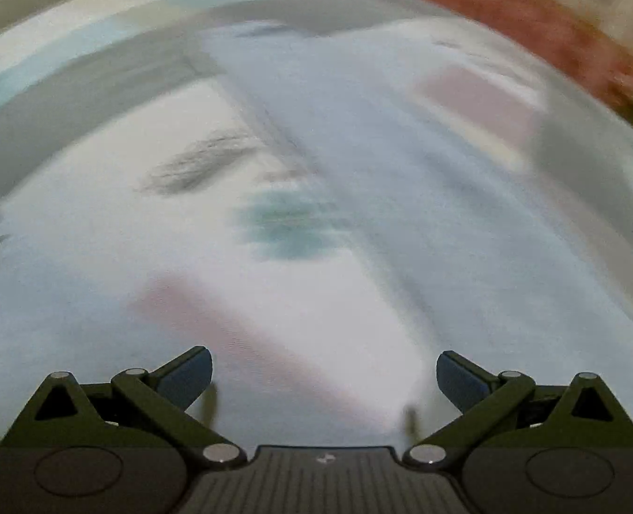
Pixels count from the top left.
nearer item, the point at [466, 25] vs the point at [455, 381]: point at [455, 381]
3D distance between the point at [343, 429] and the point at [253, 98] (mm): 300
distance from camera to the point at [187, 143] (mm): 268
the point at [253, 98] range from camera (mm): 318
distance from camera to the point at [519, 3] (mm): 1301
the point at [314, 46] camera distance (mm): 423
